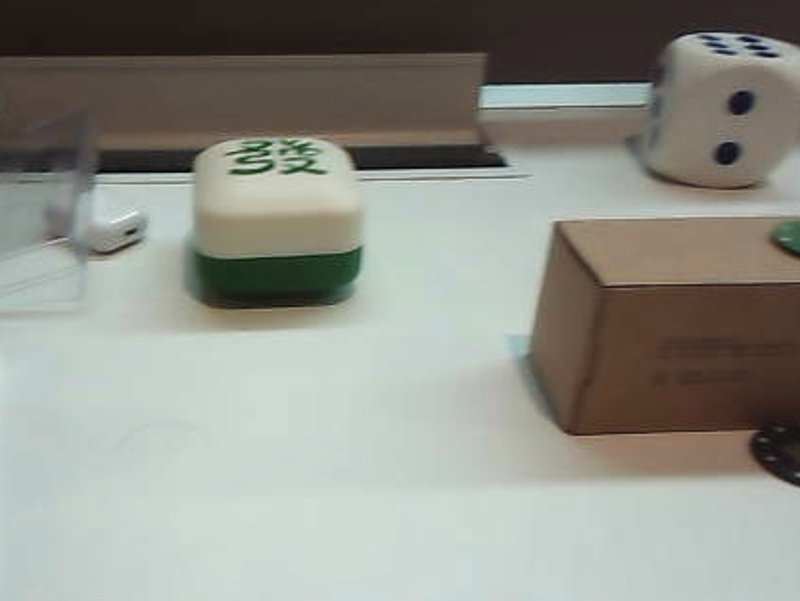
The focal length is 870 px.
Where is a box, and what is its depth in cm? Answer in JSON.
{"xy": [676, 323], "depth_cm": 33.0}
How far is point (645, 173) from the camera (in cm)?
59.7
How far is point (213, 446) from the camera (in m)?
0.350
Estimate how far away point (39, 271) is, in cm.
47.3
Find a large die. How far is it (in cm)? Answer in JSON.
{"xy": [729, 96], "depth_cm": 54.5}
